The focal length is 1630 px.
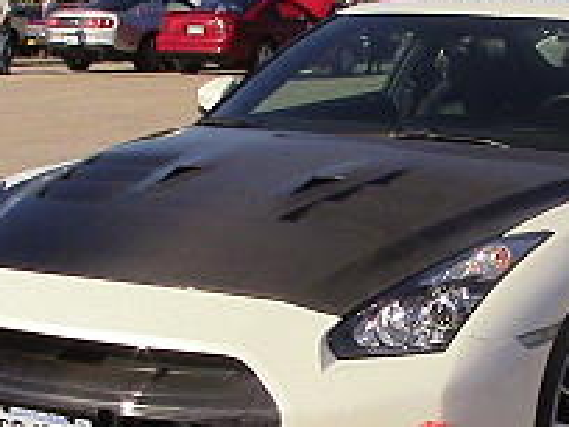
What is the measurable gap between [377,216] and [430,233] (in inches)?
7.4

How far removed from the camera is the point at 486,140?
5.03 meters

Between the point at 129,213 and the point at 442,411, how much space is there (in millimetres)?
1110

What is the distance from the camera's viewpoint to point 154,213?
14.1 feet

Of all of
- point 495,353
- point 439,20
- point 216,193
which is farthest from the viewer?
point 439,20

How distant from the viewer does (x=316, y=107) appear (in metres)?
5.48

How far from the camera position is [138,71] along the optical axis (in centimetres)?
3178

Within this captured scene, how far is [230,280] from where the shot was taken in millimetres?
3900

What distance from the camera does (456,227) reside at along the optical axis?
413cm

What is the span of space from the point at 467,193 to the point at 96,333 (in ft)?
3.74

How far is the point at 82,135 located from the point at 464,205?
13.4 metres

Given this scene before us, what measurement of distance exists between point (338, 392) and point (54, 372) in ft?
2.24

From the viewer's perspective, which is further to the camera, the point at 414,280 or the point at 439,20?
the point at 439,20

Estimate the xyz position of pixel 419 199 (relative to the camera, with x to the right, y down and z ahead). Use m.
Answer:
(0.36, -0.04, 4.34)

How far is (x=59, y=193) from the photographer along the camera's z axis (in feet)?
15.1

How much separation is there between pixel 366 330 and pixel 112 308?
23.5 inches

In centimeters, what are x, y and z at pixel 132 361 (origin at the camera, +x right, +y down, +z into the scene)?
(-35, 34, 380)

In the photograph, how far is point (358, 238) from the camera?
4081 mm

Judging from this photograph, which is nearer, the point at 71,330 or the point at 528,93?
the point at 71,330

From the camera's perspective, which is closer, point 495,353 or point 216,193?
point 495,353

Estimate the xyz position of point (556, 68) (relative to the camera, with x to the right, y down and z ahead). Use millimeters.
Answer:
(887, -474, 5263)

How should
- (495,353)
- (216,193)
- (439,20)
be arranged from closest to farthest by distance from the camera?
1. (495,353)
2. (216,193)
3. (439,20)

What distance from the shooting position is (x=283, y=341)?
3.72 meters
